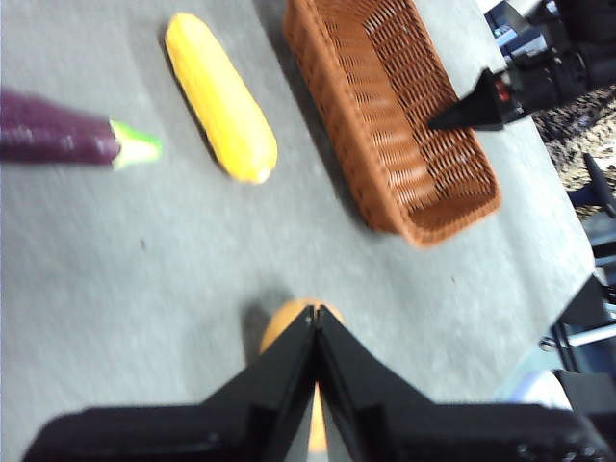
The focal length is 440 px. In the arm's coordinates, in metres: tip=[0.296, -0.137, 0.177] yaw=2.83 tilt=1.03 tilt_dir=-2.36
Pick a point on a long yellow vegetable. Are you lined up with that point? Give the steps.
Long yellow vegetable: pixel (219, 94)
Spot straight below the gripper: (138, 393)
Error right in the picture ≈ 0.006 m
Error up in the picture ≈ 0.202 m
Picture right, in the arm's axes = (cos(yaw), sin(yaw)) = (cos(2.83), sin(2.83)) = (-0.952, 0.307)
Picture up, in the arm's axes = (-sin(yaw), cos(yaw)) = (-0.307, -0.952)
Move = error right * picture right + error up * picture up = 0.006 * (-0.952, 0.307) + 0.202 * (-0.307, -0.952) = (-0.068, -0.190) m
Goal = tip + move = (0.296, -0.137) + (-0.068, -0.190) = (0.228, -0.327) m
Distance to move = sqrt((-0.068)^2 + (-0.190)^2) = 0.202 m
Lined up (within 0.02 m)? 0.202 >= 0.02, so no
